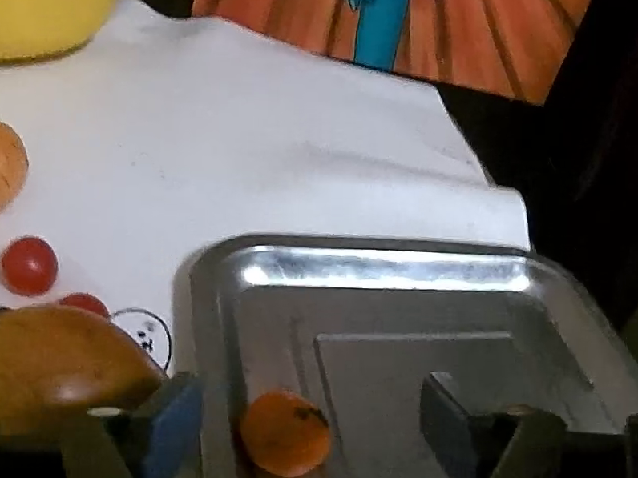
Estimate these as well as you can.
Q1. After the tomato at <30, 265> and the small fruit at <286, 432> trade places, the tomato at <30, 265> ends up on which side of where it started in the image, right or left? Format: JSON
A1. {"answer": "right"}

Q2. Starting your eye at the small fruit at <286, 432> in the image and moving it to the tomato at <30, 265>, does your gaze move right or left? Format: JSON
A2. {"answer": "left"}

